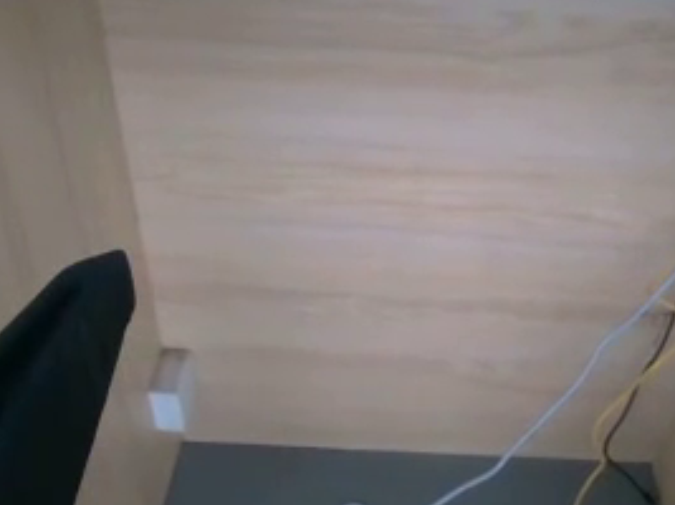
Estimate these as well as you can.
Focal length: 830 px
> From where this photo was taken, how far away is pixel [385, 266]?
105.8 centimeters
> distance camera pixel [628, 21]
84.9 centimeters
> Depth of pixel [309, 34] from the viewer?
87.1 centimeters
> Measure how far pixel [327, 16] and pixel [370, 279] are from each other.
34.4 centimeters
